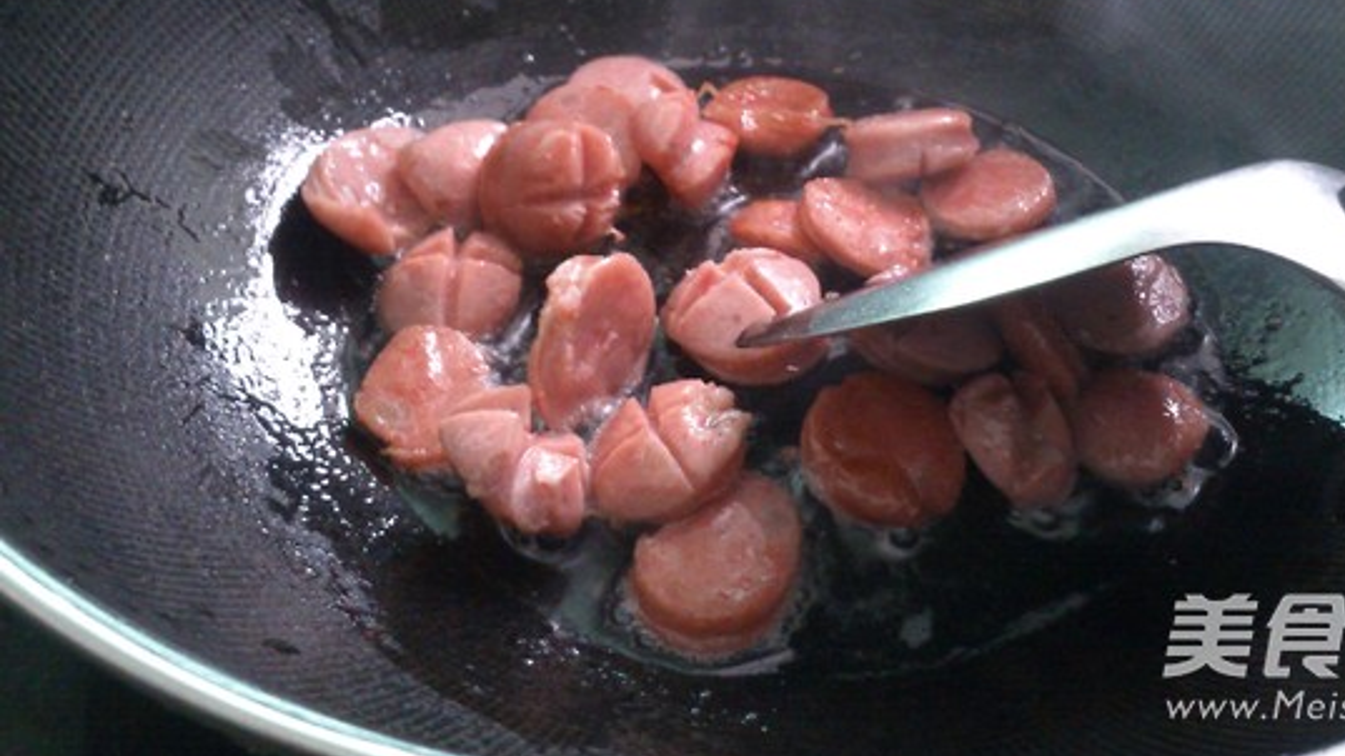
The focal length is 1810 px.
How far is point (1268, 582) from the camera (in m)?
0.24
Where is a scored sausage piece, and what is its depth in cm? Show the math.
Position in the image: (720, 572)
Opposite edges: (657, 637), (792, 499)
Apparent span = sqrt((792 - 657)^2 + (637 - 499)^2) = 193 px
Physical span ≈ 2.6 cm
Depth = focal length * physical span / apparent span = 1810 * 2.6 / 193 = 24.4 cm
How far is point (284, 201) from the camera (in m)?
0.29
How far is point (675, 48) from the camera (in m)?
0.32
